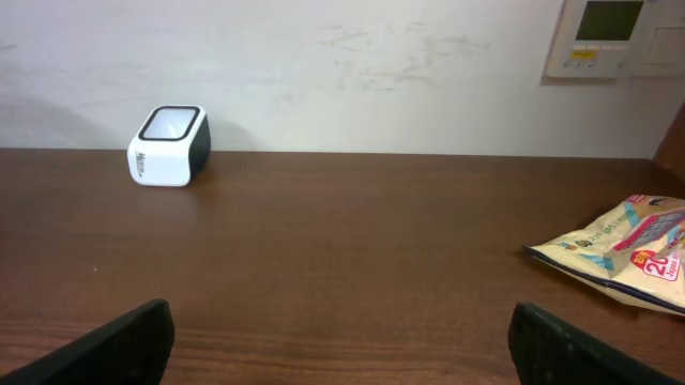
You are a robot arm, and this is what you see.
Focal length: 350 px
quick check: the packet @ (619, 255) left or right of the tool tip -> right
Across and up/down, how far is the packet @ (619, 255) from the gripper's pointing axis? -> right 27.4 cm and down 12.7 cm
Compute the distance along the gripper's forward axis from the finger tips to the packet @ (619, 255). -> 21.2 cm
